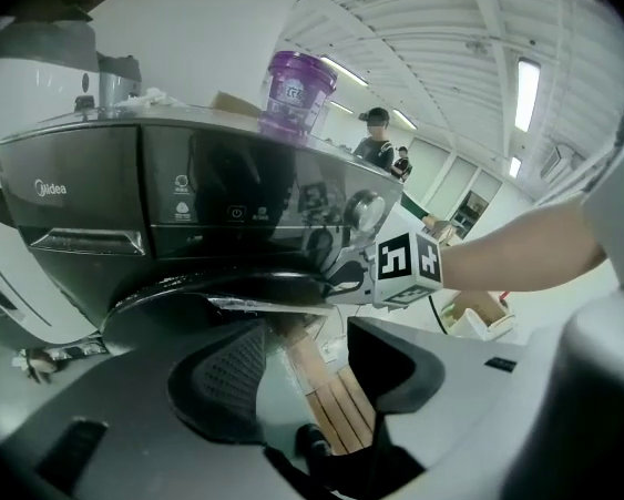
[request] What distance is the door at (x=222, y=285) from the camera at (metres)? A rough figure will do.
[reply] Approx. 0.15 metres
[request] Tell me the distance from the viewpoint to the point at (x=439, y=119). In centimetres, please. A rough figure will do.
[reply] Approx. 264 centimetres
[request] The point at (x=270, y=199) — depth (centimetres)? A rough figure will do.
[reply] Approx. 16 centimetres
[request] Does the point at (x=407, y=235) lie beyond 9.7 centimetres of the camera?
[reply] Yes
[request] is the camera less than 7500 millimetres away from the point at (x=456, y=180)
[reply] Yes
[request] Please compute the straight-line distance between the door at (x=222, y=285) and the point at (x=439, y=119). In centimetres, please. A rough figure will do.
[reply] Approx. 491 centimetres
